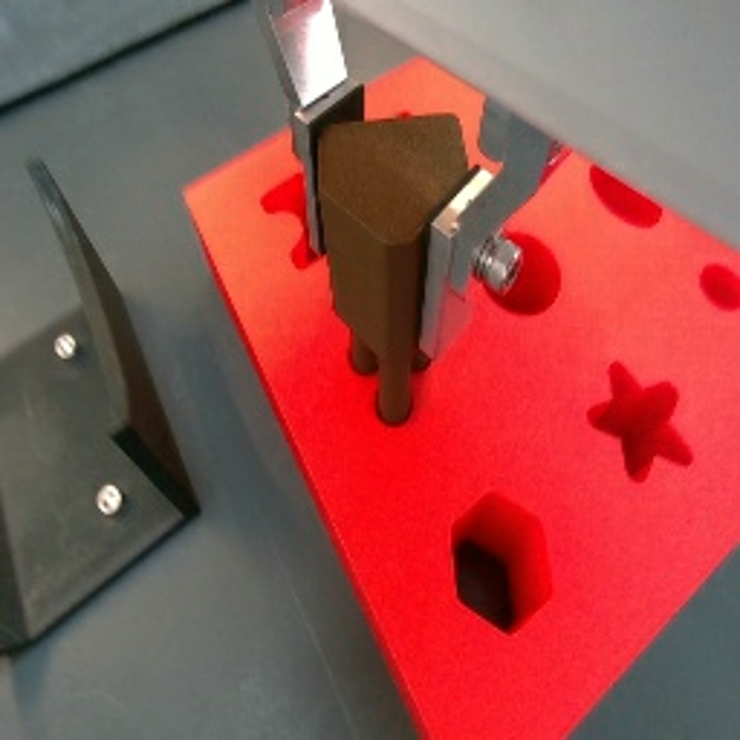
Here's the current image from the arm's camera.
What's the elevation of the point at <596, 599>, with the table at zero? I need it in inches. 1.9
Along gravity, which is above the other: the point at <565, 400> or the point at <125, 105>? point at <565, 400>
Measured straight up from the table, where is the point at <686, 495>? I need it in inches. 1.9
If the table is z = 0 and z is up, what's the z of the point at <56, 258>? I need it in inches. 0.0
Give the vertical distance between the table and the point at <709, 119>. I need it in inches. 6.6
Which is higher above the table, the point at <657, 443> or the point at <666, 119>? point at <666, 119>
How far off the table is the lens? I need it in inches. 8.0
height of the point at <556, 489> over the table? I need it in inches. 1.9
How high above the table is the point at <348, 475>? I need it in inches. 1.9
